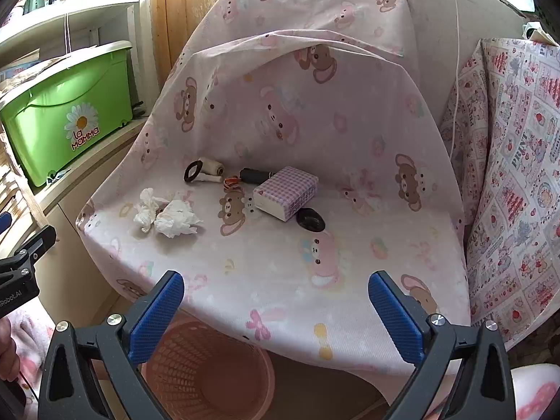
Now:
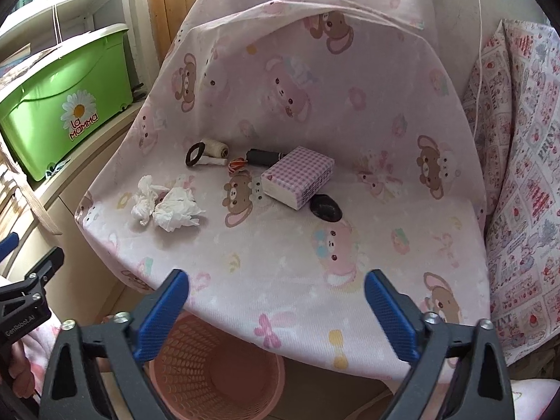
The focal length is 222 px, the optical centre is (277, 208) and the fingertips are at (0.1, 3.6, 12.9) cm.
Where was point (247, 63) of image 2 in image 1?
[243, 90]
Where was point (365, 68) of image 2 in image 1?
[347, 95]
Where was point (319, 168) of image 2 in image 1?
[305, 184]
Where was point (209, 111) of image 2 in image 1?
[208, 132]
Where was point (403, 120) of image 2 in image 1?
[382, 141]
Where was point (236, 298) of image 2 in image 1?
[230, 296]
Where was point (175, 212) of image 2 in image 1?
[176, 221]
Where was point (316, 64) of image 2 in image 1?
[304, 92]
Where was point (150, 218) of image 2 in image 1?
[151, 226]
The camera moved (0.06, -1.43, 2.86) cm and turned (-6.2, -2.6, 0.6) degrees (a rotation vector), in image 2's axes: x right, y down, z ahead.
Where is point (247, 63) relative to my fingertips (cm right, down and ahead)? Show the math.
In image 1: (243, 90)
Lens distortion: too large to triangulate
Depth: about 22.8 cm
Right of the camera: about -3.7 cm
Down from the camera: about -17.8 cm
Offset = (right, down, depth) - fingertips = (-3.7, -17.8, 22.8) - (0.1, 3.6, 12.9) = (-3.8, -21.4, 9.9) cm
Between the fingers? no
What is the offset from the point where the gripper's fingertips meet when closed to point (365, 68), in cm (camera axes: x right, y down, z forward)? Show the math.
In image 1: (347, 95)
Lens distortion: too large to triangulate
Depth: about 18.4 cm
Right of the camera: about 9.3 cm
Down from the camera: about -14.7 cm
Offset = (right, down, depth) - fingertips = (9.3, -14.7, 18.4) - (0.1, 3.6, 12.9) = (9.2, -18.3, 5.5) cm
Between the fingers? no
